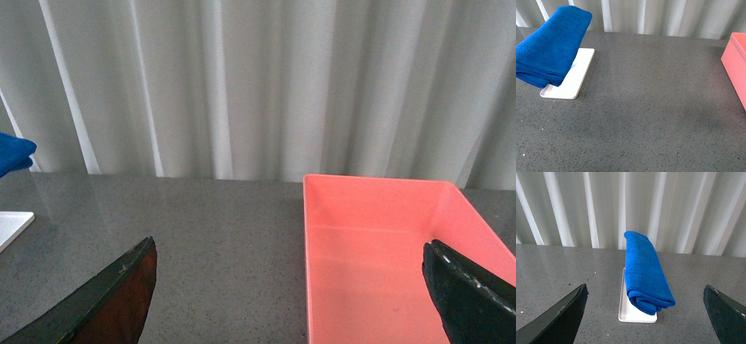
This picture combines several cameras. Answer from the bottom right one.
**Question:** For the hand to aim right at the tray at (626, 315), up or down according to its camera?
**Answer:** down

**Question:** How far ahead of the fingertips, in the direction they point, is the towel at (643, 270), in cm?
**Answer:** around 21.6 centimetres

**Question:** What's the sideways correction so the jaws line up with the tray at (626, 315), in cm?
**Answer:** 2.2 centimetres to the left

**Question:** What side-to-side motion aligns the claw with the towel at (643, 270), in cm?
**Answer:** 2.4 centimetres to the right

**Question:** Depth reading at the tray at (626, 315), in cm?
**Answer:** around 40.5 centimetres

